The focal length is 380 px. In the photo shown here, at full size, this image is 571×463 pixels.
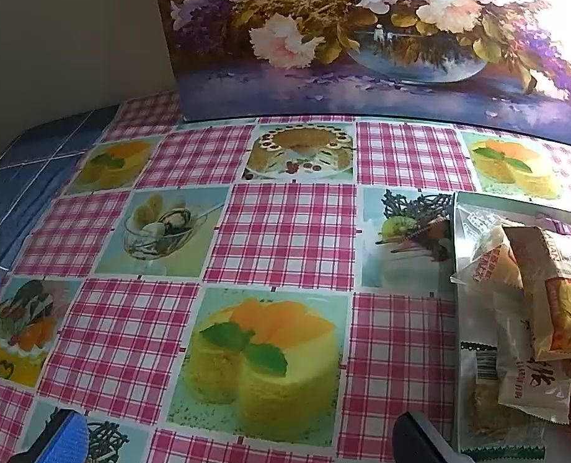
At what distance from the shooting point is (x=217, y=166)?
42.0 cm

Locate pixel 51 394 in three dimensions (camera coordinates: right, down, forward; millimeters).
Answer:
(-191, 128, 246)

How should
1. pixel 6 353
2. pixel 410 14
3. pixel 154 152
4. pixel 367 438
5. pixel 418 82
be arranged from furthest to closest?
1. pixel 154 152
2. pixel 418 82
3. pixel 410 14
4. pixel 6 353
5. pixel 367 438

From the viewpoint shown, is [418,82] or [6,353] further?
[418,82]

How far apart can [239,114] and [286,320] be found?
319 millimetres

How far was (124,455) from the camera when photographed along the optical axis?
209 mm

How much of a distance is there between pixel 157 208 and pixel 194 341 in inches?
6.77

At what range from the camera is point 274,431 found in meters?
0.22

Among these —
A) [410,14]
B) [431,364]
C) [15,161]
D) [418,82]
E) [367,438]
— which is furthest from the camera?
[15,161]

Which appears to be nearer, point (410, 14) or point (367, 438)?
point (367, 438)

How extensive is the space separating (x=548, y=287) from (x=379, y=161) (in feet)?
0.79

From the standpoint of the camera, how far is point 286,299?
287 millimetres

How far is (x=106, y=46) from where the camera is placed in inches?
21.68

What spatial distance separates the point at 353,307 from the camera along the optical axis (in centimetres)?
27.6

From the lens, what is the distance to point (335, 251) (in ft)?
1.03

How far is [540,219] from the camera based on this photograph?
11.50 inches

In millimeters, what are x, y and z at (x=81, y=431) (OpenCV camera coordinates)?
(-59, 57, 88)

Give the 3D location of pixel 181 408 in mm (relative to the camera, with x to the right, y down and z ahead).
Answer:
(-70, 121, 233)

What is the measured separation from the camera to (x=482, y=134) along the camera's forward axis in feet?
1.38

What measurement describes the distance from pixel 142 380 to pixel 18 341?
0.15 meters

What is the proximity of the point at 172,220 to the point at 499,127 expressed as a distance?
1.360 ft

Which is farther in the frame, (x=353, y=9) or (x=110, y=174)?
(x=110, y=174)

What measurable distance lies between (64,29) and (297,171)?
0.52 meters
